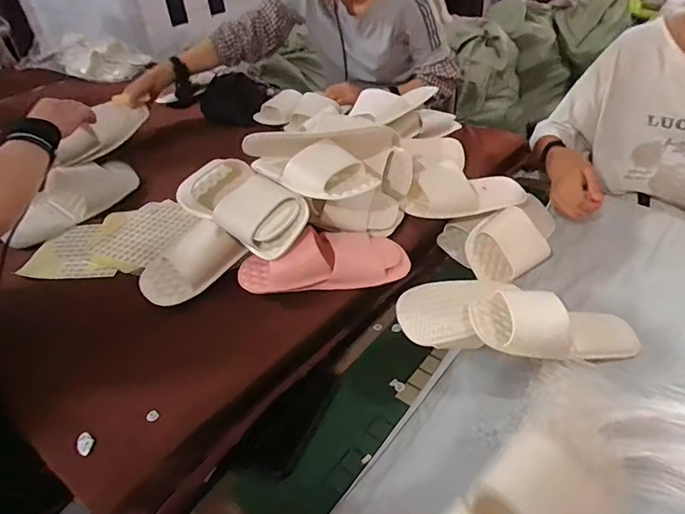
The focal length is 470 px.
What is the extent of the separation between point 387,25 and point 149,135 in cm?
66.5

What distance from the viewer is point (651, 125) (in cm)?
105.7

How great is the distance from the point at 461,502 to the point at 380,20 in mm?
1139

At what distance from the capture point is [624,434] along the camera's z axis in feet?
1.818

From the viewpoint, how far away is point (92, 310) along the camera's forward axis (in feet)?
2.482

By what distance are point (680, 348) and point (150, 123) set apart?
119.5 cm

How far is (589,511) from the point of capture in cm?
38.5

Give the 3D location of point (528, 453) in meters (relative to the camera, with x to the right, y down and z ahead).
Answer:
(0.158, 0.168, 0.407)

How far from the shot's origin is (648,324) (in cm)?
73.6

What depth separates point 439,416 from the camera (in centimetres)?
62.2

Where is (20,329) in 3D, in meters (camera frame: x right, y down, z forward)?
(-0.514, 0.116, 0.745)

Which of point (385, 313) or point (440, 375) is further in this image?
point (385, 313)

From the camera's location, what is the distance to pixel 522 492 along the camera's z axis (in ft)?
1.299

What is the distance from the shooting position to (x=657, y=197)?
3.606ft

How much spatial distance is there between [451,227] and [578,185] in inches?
8.76

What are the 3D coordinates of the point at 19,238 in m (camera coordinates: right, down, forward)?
(-0.564, -0.032, 0.816)

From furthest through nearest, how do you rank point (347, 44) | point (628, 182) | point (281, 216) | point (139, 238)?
point (347, 44) → point (628, 182) → point (139, 238) → point (281, 216)

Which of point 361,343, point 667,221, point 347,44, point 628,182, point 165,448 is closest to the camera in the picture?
point 165,448

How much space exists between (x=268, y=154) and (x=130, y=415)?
43.6 cm

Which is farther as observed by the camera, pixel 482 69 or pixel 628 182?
pixel 482 69

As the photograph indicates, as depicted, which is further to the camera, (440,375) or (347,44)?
(347,44)

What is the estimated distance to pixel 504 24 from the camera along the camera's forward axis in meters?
2.483

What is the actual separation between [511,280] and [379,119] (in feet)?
1.222
